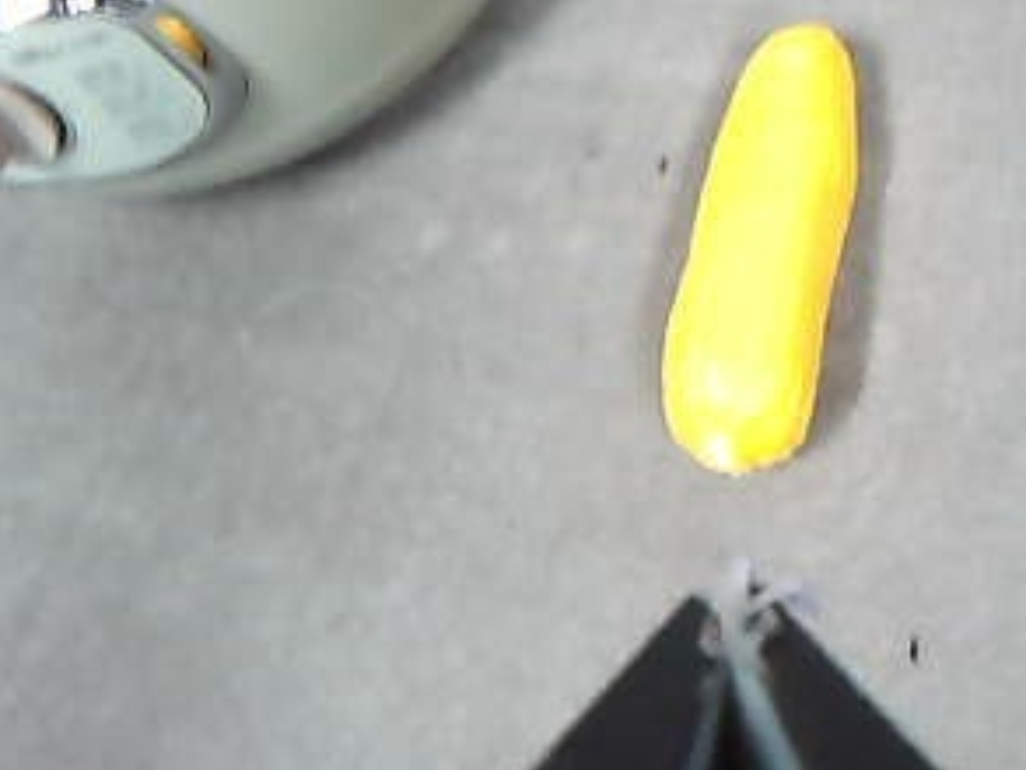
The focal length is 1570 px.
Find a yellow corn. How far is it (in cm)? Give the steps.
Position in the image: (744, 334)
Edge pixels: (696, 234), (837, 260)
Apparent size = sqrt((837 - 696)**2 + (260 - 234)**2) = 143 px
Physical size ~ 3.9 cm
Distance = focal length * physical size / apparent size = 1570 * 3.9 / 143 = 42.8 cm
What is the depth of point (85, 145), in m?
0.44
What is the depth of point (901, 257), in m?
0.45
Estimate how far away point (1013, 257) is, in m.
0.44
